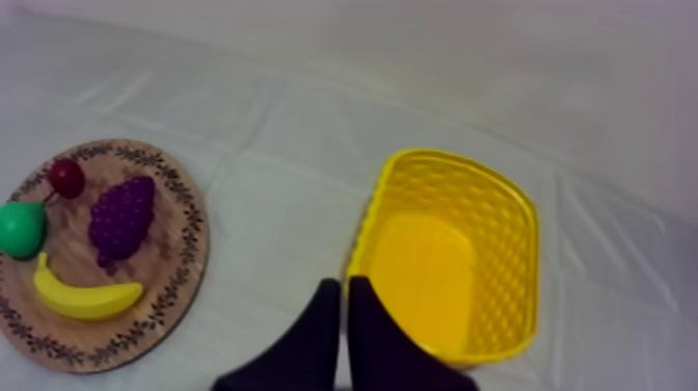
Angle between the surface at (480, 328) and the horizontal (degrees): 68°
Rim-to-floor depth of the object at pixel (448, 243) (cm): 10.5 cm
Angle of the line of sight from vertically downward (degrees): 35°
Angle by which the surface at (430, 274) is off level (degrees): 1°
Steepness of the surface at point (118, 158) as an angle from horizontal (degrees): 6°
